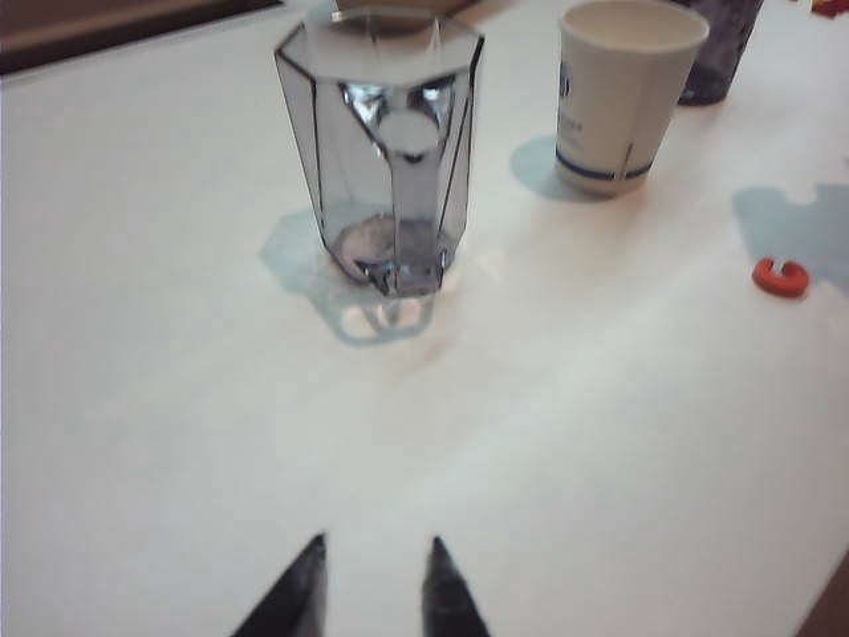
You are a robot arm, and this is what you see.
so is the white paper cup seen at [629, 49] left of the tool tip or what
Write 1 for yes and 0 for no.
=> 0
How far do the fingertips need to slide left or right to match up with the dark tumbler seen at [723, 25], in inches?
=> right: 7in
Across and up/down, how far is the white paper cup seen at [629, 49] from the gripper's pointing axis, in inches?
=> right: 4in / up: 2in
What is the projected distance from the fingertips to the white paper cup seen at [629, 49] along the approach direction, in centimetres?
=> 23cm
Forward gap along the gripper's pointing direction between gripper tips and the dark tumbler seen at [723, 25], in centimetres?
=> 36cm
